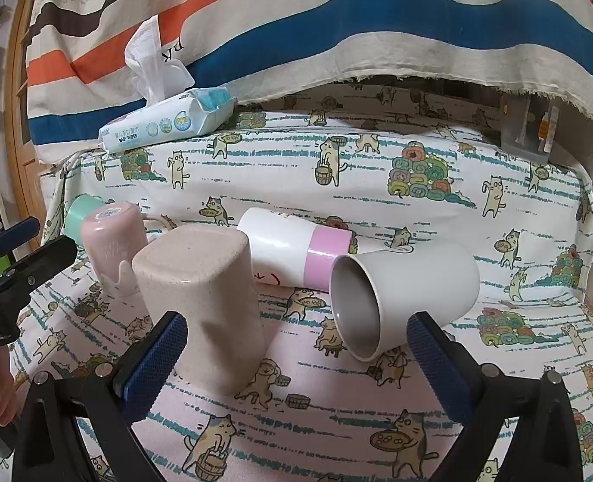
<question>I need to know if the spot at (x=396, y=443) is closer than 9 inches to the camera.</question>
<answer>Yes</answer>
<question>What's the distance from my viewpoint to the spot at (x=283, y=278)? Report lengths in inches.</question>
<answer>9.7 inches</answer>
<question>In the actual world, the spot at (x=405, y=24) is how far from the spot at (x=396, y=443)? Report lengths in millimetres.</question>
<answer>338 millimetres</answer>
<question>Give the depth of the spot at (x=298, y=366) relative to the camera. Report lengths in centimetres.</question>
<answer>18.6 centimetres</answer>
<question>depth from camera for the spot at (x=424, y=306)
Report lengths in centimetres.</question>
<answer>15.8 centimetres</answer>
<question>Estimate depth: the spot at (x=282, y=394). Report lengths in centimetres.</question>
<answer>16.3 centimetres</answer>
